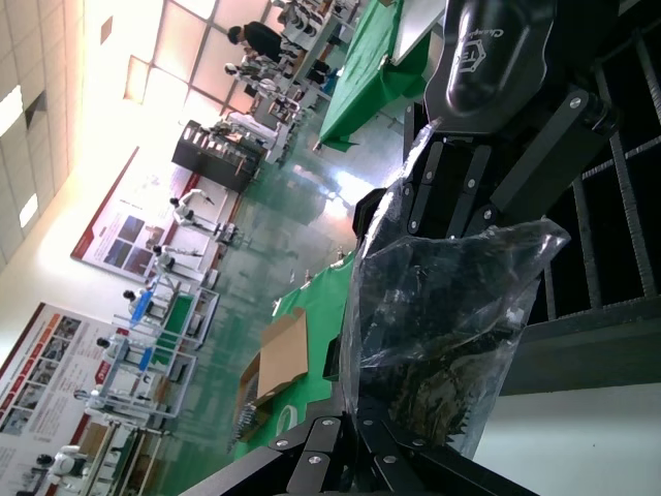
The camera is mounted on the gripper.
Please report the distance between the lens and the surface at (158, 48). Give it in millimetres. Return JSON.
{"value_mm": 6808}
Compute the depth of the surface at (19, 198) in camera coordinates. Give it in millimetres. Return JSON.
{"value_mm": 5841}
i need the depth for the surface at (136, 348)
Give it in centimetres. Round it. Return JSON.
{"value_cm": 602}
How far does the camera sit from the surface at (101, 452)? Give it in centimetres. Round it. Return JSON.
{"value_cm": 528}
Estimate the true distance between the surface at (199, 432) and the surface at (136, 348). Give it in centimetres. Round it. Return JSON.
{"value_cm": 221}
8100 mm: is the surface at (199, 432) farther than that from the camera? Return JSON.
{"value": false}
